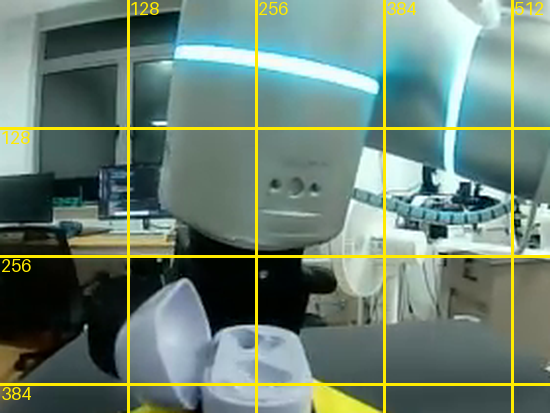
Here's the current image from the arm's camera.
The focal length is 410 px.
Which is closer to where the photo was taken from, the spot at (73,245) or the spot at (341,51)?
spot at (341,51)

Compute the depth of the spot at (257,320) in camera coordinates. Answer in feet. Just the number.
0.7

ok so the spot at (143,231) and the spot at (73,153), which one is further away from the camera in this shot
spot at (73,153)

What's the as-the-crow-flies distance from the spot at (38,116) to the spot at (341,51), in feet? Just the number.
11.5

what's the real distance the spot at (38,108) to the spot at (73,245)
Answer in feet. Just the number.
5.4

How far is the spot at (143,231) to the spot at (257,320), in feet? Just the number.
7.5

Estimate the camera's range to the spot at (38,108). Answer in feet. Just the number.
9.7

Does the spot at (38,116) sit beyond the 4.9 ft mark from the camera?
Yes.

